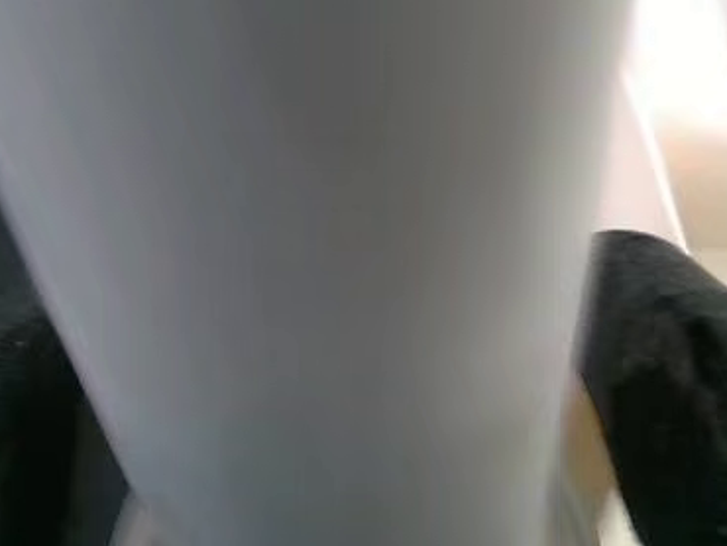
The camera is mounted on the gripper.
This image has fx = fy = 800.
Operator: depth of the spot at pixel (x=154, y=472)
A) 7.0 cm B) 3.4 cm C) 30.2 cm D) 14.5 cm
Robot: A
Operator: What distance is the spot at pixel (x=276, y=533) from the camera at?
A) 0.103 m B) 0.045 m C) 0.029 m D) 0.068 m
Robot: D
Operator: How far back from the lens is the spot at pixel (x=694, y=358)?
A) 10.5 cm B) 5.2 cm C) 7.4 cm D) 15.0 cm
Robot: C
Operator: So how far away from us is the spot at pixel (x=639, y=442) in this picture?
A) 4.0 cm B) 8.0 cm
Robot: B
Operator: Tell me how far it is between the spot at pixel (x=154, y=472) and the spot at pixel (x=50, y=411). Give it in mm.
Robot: 11 mm.
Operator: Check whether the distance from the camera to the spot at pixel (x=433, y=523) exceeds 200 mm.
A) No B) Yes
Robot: A
